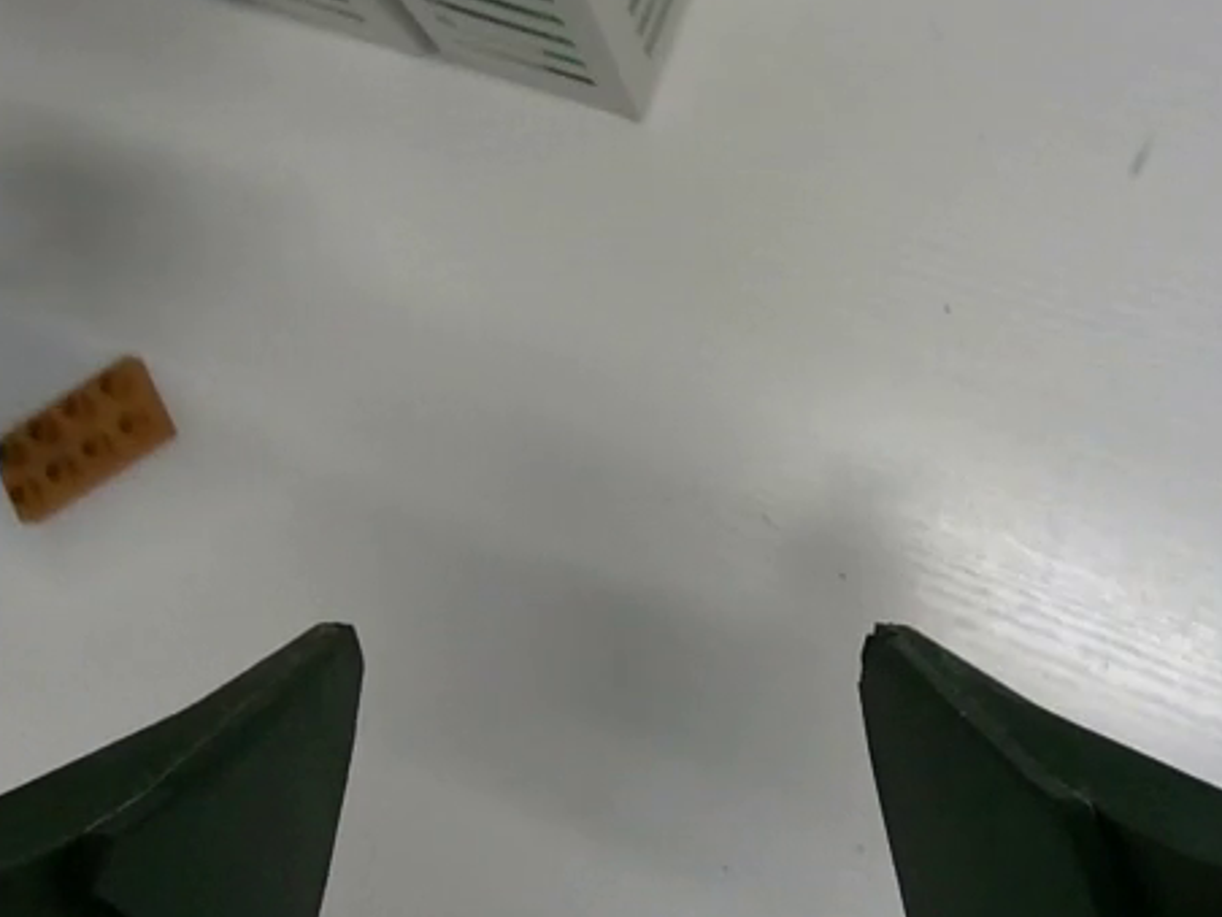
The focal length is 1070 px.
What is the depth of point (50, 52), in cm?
38.6
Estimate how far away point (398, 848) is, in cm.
34.7
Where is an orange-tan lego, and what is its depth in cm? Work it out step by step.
Location: (106, 423)
Endpoints: (55, 400), (106, 480)
Size in pixels = sqrt((106 - 55)^2 + (480 - 400)^2) = 95 px
Real size: about 3.3 cm
Depth = focal length * real size / size in pixels = 1070 * 3.3 / 95 = 37.2 cm
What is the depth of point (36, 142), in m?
0.39
